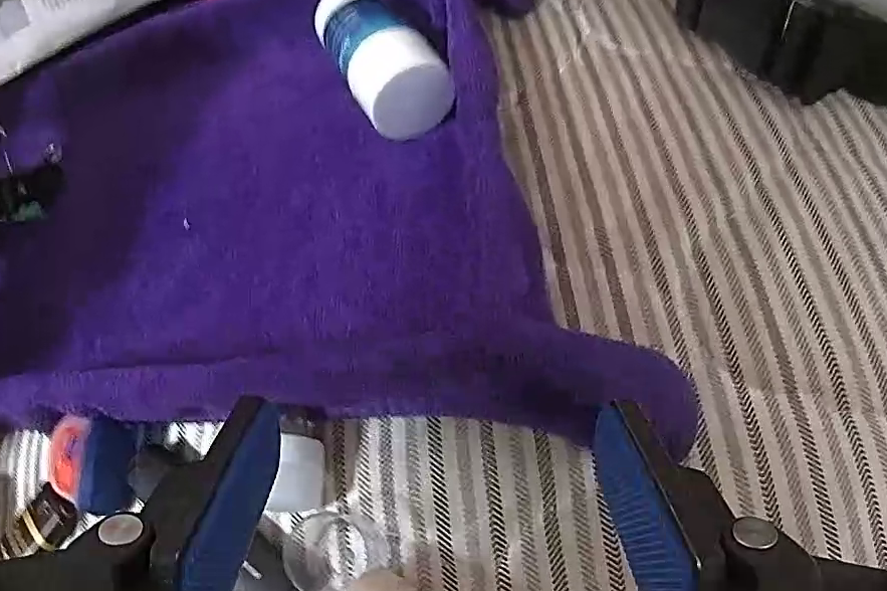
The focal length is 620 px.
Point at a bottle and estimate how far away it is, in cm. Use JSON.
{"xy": [400, 81], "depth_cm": 22.0}
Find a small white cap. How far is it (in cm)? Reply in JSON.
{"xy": [299, 485], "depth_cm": 16.9}
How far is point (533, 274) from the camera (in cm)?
17.2
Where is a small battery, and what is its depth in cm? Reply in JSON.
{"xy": [48, 522], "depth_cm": 18.6}
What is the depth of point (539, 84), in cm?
25.1
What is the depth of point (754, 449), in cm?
15.7
